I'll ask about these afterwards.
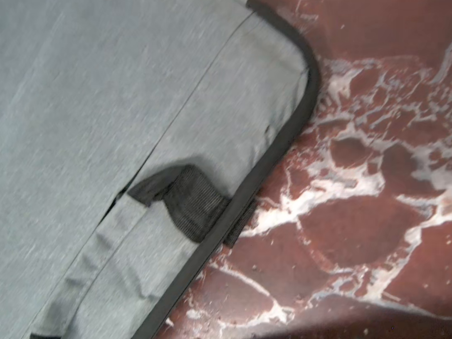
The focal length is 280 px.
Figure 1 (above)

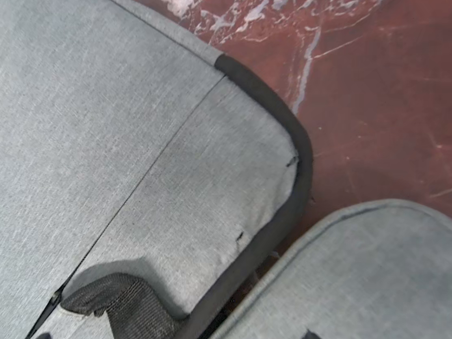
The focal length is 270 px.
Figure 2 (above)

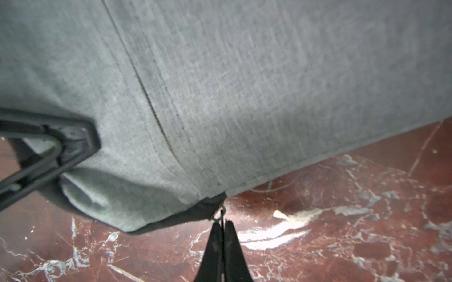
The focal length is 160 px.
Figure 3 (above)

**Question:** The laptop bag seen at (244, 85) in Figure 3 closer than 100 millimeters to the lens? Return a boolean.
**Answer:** true

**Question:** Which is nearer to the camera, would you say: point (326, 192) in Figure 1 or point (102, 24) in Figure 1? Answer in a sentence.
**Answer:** I'd say point (326, 192) in Figure 1.

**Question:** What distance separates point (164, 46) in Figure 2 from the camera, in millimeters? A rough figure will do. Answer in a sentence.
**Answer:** I'd estimate 161 millimeters.

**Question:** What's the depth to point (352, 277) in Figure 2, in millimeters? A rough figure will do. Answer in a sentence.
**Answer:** Its depth is about 124 millimeters.

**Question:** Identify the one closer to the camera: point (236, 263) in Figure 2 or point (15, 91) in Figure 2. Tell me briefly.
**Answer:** Going with point (236, 263) in Figure 2.

